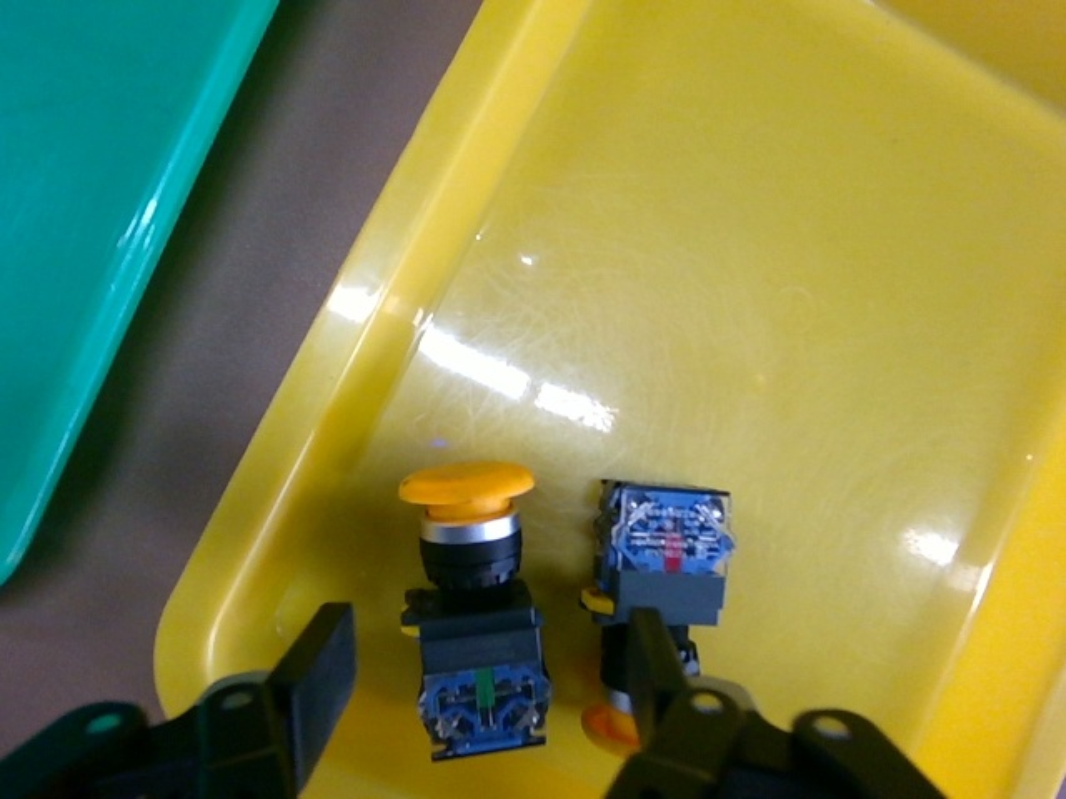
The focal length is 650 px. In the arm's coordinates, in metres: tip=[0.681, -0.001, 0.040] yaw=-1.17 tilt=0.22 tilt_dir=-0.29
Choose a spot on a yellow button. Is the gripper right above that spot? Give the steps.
Yellow button: at (457, 491)
Spot straight below the gripper: (490, 620)
Error right in the image ~ -0.010 m
Error up in the image ~ 0.036 m
Image right, in the arm's axes = (cos(yaw), sin(yaw)) = (cos(-1.17), sin(-1.17)) = (0.390, -0.921)
Image up, in the arm's axes = (-sin(yaw), cos(yaw)) = (0.921, 0.390)
Move = error right * image right + error up * image up = -0.010 * (0.390, -0.921) + 0.036 * (0.921, 0.390) = (0.029, 0.023) m
Target = tip + move = (0.681, -0.001) + (0.029, 0.023) = (0.710, 0.022) m
Length of the move = sqrt(0.029**2 + 0.023**2) = 0.037 m
Lined up (within 0.02 m)? 0.037 >= 0.02, so no
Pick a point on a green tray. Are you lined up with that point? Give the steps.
Green tray: at (117, 87)
Spot straight below the gripper: (490, 620)
Error right in the image ~ -0.111 m
Error up in the image ~ 0.158 m
Image right, in the arm's axes = (cos(yaw), sin(yaw)) = (cos(-1.17), sin(-1.17)) = (0.390, -0.921)
Image up, in the arm's axes = (-sin(yaw), cos(yaw)) = (0.921, 0.390)
Move = error right * image right + error up * image up = -0.111 * (0.390, -0.921) + 0.158 * (0.921, 0.390) = (0.102, 0.164) m
Target = tip + move = (0.681, -0.001) + (0.102, 0.164) = (0.783, 0.163) m
Length of the move = sqrt(0.102**2 + 0.164**2) = 0.193 m
Lined up (within 0.02 m)? 0.193 >= 0.02, so no
